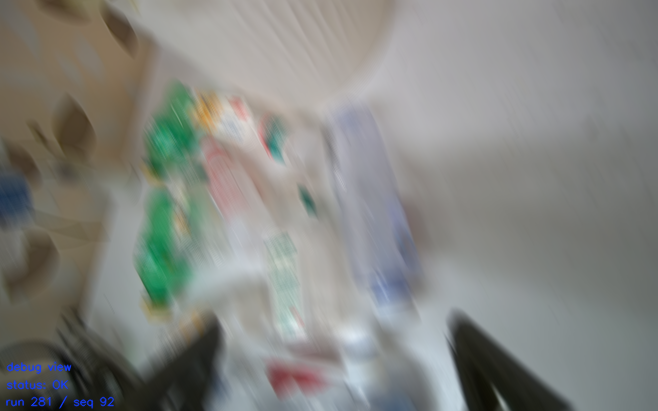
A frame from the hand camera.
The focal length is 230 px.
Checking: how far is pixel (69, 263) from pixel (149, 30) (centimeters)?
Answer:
65 centimeters
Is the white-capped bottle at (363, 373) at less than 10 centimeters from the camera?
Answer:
nope
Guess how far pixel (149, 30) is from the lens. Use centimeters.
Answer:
19 centimeters
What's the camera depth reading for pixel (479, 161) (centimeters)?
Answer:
20 centimeters
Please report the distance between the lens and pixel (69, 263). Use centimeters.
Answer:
54 centimeters
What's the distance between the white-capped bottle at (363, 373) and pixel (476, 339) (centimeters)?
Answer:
12 centimeters
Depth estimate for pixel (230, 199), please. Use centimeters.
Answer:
26 centimeters
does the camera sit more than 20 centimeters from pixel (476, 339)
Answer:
nope
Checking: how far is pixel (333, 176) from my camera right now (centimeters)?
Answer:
21 centimeters
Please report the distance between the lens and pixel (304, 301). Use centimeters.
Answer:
19 centimeters
